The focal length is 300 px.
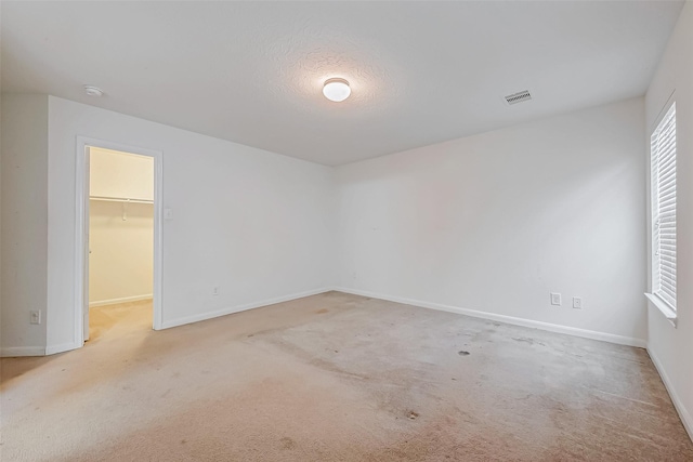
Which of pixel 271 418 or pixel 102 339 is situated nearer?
pixel 271 418

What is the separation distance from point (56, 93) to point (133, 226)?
2.54 meters

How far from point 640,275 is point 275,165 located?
471cm

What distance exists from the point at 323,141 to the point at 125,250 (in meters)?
3.62

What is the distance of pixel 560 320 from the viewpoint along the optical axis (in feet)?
11.0

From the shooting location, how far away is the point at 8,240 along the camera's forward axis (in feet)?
8.96

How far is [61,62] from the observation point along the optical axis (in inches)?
88.7

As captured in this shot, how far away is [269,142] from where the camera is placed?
4.26 meters

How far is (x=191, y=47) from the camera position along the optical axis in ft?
6.79

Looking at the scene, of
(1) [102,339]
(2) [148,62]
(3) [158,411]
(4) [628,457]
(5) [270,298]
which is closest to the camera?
(4) [628,457]

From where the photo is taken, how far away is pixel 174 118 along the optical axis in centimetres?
337

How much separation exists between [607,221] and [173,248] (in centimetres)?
486

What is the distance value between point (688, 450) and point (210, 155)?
4.88m

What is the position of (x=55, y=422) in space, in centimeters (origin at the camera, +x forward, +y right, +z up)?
(177, -173, -114)

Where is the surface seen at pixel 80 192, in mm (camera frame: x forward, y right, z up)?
(2986, -2666, 391)

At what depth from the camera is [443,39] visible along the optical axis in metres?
2.01

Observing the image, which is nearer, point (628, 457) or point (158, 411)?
point (628, 457)

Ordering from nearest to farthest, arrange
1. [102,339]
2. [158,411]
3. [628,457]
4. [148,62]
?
[628,457]
[158,411]
[148,62]
[102,339]

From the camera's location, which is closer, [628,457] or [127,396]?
[628,457]

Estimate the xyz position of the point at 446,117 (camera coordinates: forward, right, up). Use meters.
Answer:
(3.36, 1.13, 1.28)

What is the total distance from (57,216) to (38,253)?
0.38 m

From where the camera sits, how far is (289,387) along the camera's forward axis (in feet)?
7.13

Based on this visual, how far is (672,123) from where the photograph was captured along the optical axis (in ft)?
7.07
